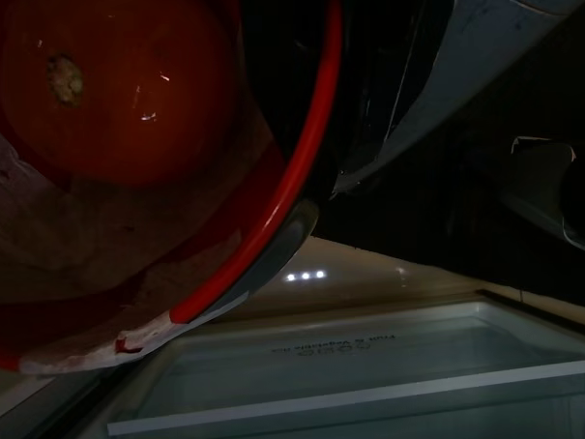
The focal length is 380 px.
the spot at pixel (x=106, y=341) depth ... 7.2 centimeters.
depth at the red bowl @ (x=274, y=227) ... 5.9 centimeters.
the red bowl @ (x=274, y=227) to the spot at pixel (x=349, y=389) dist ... 35.4 centimeters.
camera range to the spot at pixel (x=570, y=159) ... 41.0 centimeters.
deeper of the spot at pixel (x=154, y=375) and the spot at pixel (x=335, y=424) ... The spot at pixel (x=154, y=375).
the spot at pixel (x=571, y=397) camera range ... 37.3 centimeters.
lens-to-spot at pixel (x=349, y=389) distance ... 36.8 centimeters.
